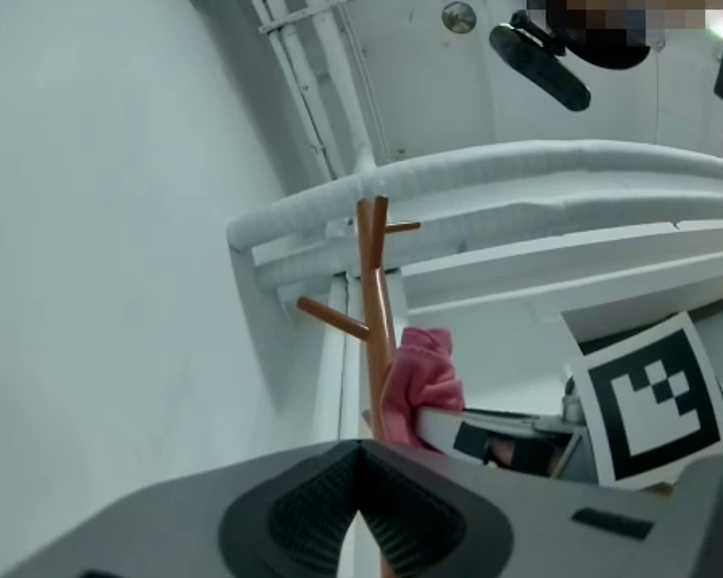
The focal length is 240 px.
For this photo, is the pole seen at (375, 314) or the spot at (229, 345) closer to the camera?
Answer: The pole seen at (375, 314)
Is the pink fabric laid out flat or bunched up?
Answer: The pink fabric is bunched up.
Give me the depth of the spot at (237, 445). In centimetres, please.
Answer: Around 54.7 centimeters
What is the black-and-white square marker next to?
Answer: It is next to a white object with a dark panel on its face, to the right of the wooden stand.
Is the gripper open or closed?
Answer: Mostly closed
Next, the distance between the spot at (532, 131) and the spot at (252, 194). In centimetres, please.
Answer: Around 182.8 centimeters
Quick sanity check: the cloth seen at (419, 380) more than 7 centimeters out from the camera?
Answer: Yes
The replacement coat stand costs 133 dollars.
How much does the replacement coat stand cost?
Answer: The replacement coat stand costs 133 dollars.
